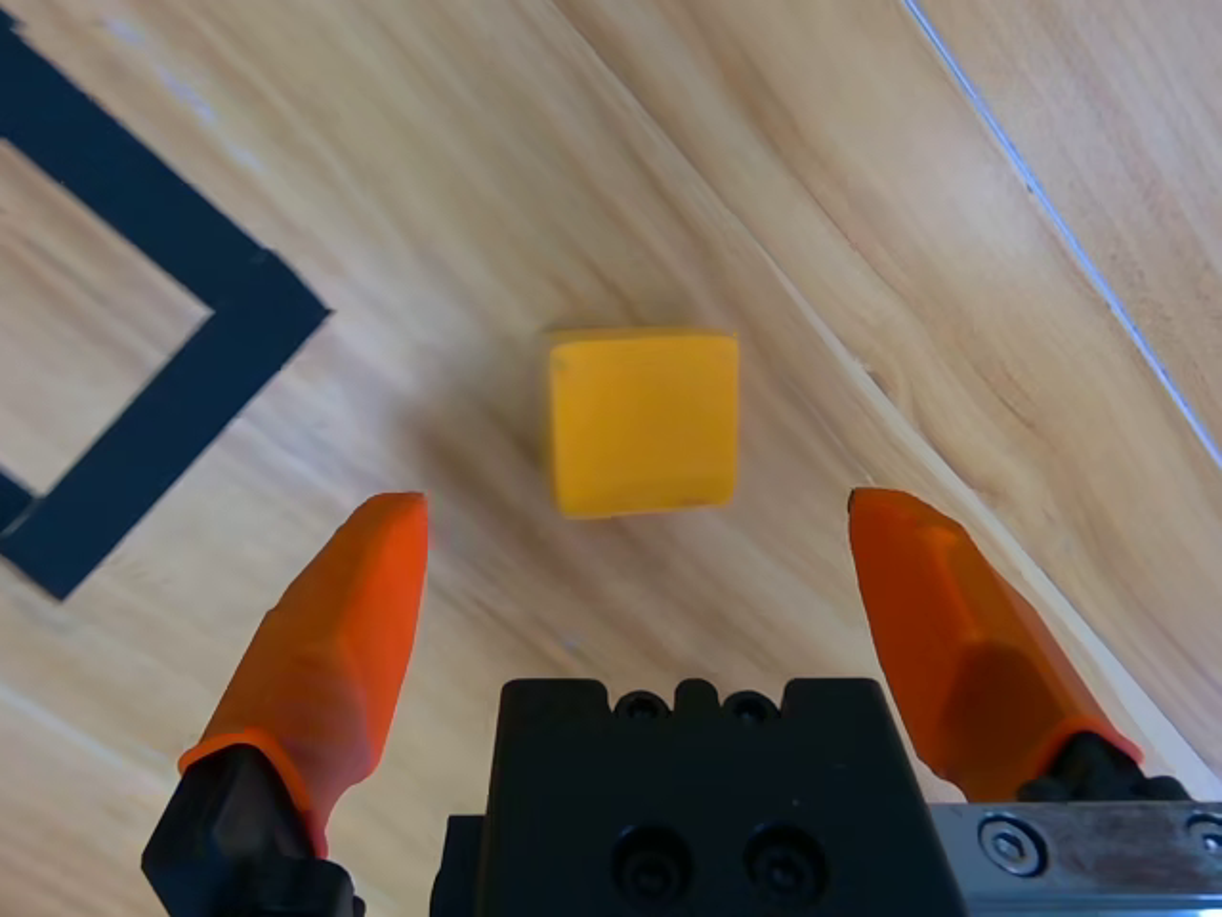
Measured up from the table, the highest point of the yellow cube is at 0.028 m.
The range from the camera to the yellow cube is 0.173 m.
